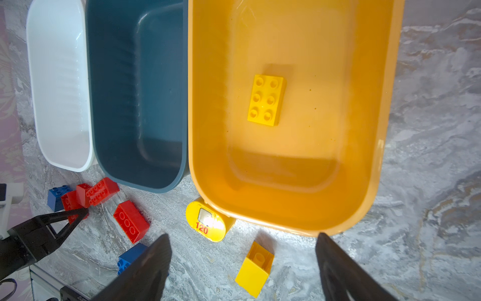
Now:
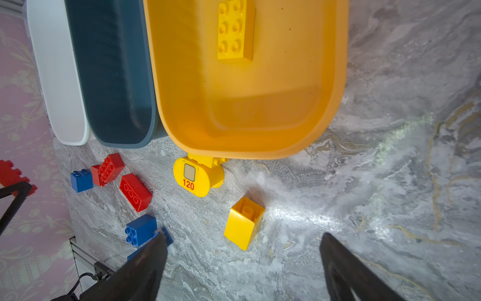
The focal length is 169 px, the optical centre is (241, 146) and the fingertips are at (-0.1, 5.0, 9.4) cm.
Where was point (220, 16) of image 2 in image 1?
[256, 86]
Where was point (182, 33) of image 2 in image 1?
[215, 91]
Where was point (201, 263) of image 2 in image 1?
[198, 299]
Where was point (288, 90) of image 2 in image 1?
[308, 158]
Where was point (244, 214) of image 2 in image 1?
[256, 261]
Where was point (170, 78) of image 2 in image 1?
[202, 134]
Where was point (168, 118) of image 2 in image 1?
[198, 173]
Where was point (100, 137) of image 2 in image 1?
[107, 170]
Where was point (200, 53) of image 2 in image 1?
[226, 105]
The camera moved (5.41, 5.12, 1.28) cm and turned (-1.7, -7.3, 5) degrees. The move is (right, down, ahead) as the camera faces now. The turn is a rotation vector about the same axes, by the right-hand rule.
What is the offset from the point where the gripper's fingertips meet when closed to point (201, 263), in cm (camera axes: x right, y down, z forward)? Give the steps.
Match in image 1: (198, 299)
Lens distortion: small
Corrected for the turn = (198, 299) rotated by (1.7, 7.3, -5) degrees = (234, 290)
Disparity in x = 234 - 201 = 33 px
Pixels from centre = 234 - 241 = -7 px
Depth = (focal length × move right - pixels from centre × move ahead) / disparity = (169 × 5.41 - (-7) × 1.28) / 33 = (914.29 - (-8.96)) / 33 = 923.25 / 33 = 28.0 cm
Right of the camera ≈ -6.8 cm
Down from the camera ≈ 18.2 cm
From the fingertips = (right, down, depth) - fingertips = (-6.8, 18.2, 28.0) - (-0.1, 5.0, 9.4) = (-6.7, 13.2, 18.6) cm
Between the fingers? no
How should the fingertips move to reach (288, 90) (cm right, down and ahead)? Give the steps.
Match in image 1: (308, 158)
Lens distortion: small, but non-square pixels can throw off triangulation
Depth ≈ 16.9 cm
Right of the camera ≈ 4.6 cm
Down from the camera ≈ -5.2 cm
From the fingertips = (right, down, depth) - fingertips = (4.6, -5.2, 16.9) - (-0.1, 5.0, 9.4) = (4.7, -10.2, 7.5) cm
Between the fingers? no
